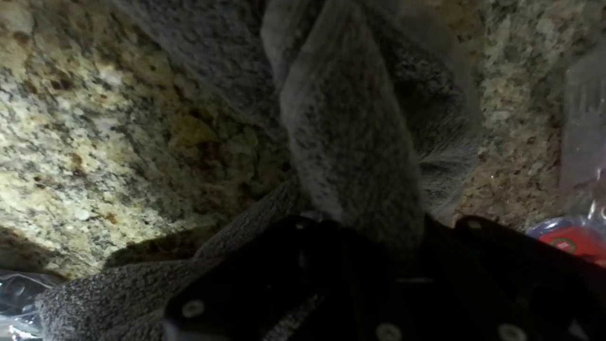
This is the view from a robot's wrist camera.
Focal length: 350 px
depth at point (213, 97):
20 cm
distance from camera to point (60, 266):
26 cm
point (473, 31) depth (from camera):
19 cm
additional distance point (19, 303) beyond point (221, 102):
4 cm
